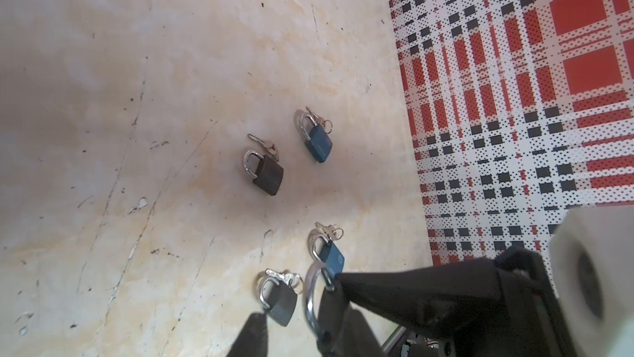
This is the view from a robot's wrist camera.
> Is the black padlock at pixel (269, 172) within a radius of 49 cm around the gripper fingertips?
yes
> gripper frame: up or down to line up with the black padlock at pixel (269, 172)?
down
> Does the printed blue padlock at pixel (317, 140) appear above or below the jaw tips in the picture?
above
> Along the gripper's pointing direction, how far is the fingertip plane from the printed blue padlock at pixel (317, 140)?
28.6 cm
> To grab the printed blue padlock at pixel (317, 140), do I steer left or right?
right
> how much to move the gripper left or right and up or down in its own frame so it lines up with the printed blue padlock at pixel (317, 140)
right: 2.1 cm and down: 5.3 cm
